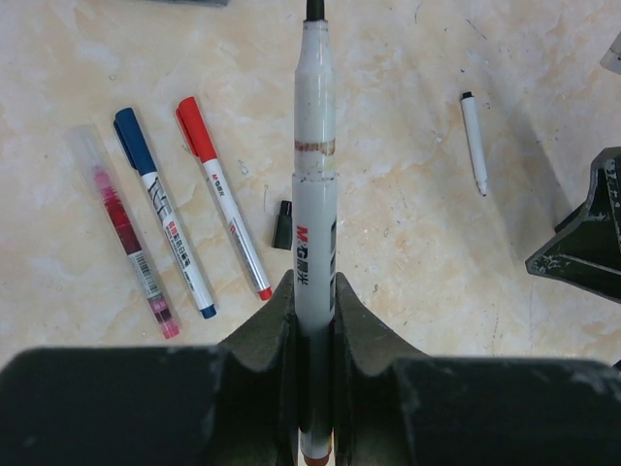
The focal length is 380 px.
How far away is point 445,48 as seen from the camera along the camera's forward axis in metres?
0.304

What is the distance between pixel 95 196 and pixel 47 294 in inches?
2.60

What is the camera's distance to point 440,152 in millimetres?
302

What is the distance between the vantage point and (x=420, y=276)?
297 mm

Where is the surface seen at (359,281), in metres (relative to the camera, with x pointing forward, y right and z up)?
(0.283, 0.033, -0.035)

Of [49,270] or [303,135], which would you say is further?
[49,270]

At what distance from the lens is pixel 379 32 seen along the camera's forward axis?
28.8cm

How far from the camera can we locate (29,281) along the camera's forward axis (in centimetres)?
22.6

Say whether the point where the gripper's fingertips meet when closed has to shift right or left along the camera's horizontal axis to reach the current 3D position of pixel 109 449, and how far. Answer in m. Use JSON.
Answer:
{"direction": "left", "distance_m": 0.017}

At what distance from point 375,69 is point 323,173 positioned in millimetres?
242

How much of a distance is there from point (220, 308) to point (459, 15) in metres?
0.297

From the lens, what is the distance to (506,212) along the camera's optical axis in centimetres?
31.9

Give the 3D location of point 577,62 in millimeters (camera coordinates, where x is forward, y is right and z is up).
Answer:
(341, 239, 155)

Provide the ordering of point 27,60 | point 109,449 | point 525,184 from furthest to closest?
point 525,184
point 27,60
point 109,449

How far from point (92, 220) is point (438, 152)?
0.252 meters

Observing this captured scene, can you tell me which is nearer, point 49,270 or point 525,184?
point 49,270

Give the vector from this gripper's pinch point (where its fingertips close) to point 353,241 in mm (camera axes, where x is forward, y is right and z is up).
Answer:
(133, 27, 13)

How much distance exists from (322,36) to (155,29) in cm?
22.9

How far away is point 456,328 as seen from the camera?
30.6 centimetres

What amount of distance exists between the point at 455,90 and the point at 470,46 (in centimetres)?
4.1

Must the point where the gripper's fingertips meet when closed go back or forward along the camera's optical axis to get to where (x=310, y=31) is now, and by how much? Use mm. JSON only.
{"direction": "back", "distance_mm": 82}

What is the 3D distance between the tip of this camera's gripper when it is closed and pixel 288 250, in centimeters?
12.2

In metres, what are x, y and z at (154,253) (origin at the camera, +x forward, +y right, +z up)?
(0.245, -0.104, -0.013)

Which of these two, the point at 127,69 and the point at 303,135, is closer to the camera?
the point at 303,135

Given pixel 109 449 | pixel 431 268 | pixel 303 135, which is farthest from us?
pixel 431 268

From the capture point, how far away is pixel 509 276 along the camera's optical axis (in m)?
0.320

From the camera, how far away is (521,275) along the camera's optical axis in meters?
0.323
